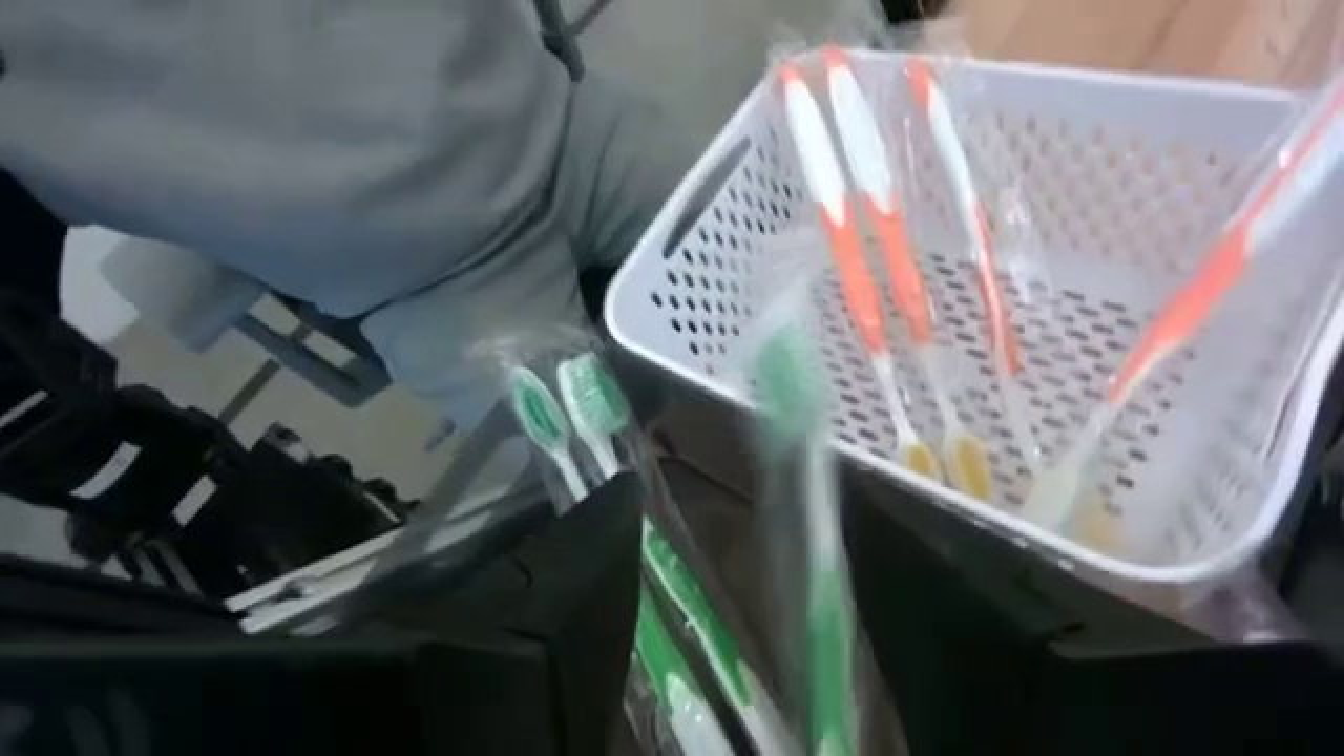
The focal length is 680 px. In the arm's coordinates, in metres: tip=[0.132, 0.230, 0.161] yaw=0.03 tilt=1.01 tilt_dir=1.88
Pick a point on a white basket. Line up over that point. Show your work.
White basket: at (1130, 148)
Spot straight below the gripper: (893, 667)
Offset right in the picture: about 0.110 m
Offset up in the picture: about 0.140 m
Picture right, in the arm's axes = (cos(yaw), sin(yaw)) = (cos(0.03), sin(0.03)) = (1.000, 0.030)
Picture up, in the arm's axes = (-sin(yaw), cos(yaw)) = (-0.030, 1.000)
Move = offset right * picture right + offset up * picture up = 0.110 * (1.000, 0.030) + 0.140 * (-0.030, 1.000) = (0.106, 0.143) m
Goal = tip + move = (0.132, 0.230) + (0.106, 0.143) = (0.238, 0.373) m
Distance to move = sqrt(0.106^2 + 0.143^2) = 0.178 m
Lined up already (within 0.02 m)? 0.178 >= 0.02, so no
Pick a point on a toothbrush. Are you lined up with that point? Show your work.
Toothbrush: at (824, 177)
Spot straight below the gripper: (893, 667)
Offset right in the picture: about 0.014 m, ignoring height (the point only appears left of the landing spot because of the viewpoint)
Offset up in the picture: about 0.160 m
Picture right, in the arm's axes = (cos(yaw), sin(yaw)) = (cos(0.03), sin(0.03)) = (1.000, 0.030)
Picture up, in the arm's axes = (-sin(yaw), cos(yaw)) = (-0.030, 1.000)
Move = offset right * picture right + offset up * picture up = 0.014 * (1.000, 0.030) + 0.160 * (-0.030, 1.000) = (0.009, 0.160) m
Goal = tip + move = (0.132, 0.230) + (0.009, 0.160) = (0.141, 0.390) m
Distance to move = sqrt(0.009^2 + 0.160^2) = 0.160 m
Lined up (within 0.02 m)? 0.160 >= 0.02, so no
